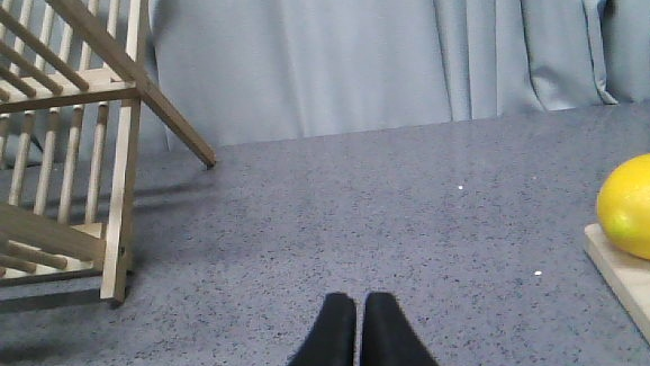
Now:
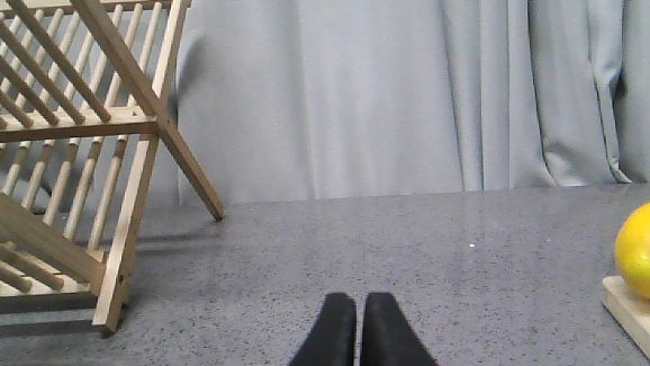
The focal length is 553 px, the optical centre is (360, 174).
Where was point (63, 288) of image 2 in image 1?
[67, 267]
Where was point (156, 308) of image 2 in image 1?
[160, 272]
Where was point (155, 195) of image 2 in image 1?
[144, 141]
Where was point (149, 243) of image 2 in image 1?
[145, 197]
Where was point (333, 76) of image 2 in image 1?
[313, 9]
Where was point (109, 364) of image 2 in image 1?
[122, 337]
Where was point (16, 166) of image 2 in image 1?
[1, 138]
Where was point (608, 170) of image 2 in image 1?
[595, 92]
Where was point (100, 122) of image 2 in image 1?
[78, 91]
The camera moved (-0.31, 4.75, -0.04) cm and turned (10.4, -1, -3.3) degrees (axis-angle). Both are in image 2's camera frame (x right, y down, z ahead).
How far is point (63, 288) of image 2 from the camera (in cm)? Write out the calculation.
In image 1: (67, 267)
Lens distortion: small
Corrected for the turn = (67, 267) rotated by (-10.4, 1, 3.3) degrees = (58, 355)
Shift in y = 355 − 288 = 67 px
Pixels from centre = 355 − 174 = 181 px
Depth = (focal length × move down − pixels from centre × move ahead) ÷ shift = (553 × 4.75 − 181 × (-0.04)) ÷ 67 = (2626.75 − (-7.24)) ÷ 67 = 2633.99 ÷ 67 = 39.3 cm
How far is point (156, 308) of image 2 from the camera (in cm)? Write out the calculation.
In image 1: (160, 272)
Lens distortion: small
Corrected for the turn = (160, 272) rotated by (-10.4, 1, 3.3) degrees = (153, 367)
Shift in y = 367 − 308 = 59 px
Pixels from centre = 367 − 174 = 193 px
Depth = (focal length × move down − pixels from centre × move ahead) ÷ shift = (553 × 4.75 − 193 × (-0.04)) ÷ 59 = (2626.75 − (-7.72)) ÷ 59 = 2634.47 ÷ 59 = 44.7 cm
